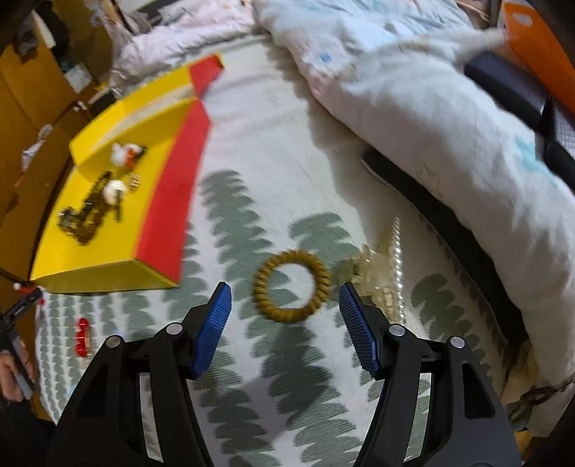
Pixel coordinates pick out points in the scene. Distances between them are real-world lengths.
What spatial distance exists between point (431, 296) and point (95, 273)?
0.289 m

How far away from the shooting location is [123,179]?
0.283 metres

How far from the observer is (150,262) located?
0.135 metres

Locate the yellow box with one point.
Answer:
(90,277)

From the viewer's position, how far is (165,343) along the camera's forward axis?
64 mm

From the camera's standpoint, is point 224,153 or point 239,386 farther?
point 224,153

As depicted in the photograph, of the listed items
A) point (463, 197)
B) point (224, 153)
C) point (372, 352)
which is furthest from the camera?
point (224, 153)

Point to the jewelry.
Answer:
(95, 205)

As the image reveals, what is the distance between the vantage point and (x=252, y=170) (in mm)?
233

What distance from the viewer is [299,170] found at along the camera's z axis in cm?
22.6

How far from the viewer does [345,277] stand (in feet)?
0.539

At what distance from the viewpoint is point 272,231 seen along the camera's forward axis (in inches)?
7.51

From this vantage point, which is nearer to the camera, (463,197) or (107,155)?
(463,197)

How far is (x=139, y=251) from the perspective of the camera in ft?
0.417

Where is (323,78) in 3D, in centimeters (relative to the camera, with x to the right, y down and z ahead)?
(5.2, -20.0, 23.9)

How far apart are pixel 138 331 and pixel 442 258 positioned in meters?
0.292

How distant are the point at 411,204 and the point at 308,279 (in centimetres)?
12.9

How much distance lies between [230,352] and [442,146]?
216mm

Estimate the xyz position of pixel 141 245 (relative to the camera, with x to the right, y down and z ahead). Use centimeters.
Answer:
(-9.7, 1.0, 13.0)
